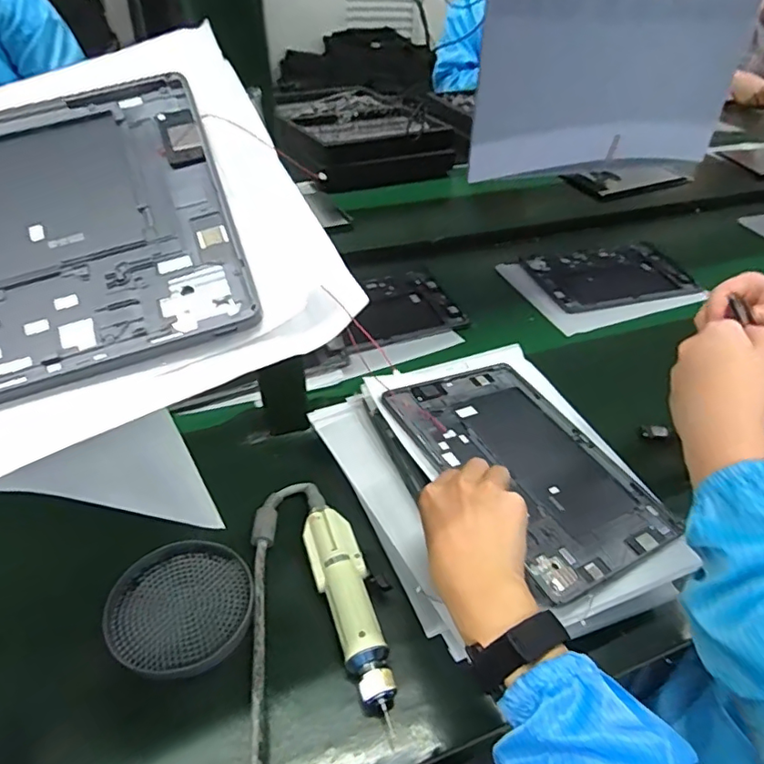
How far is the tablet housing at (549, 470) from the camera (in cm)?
49.8
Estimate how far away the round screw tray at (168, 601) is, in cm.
44.4
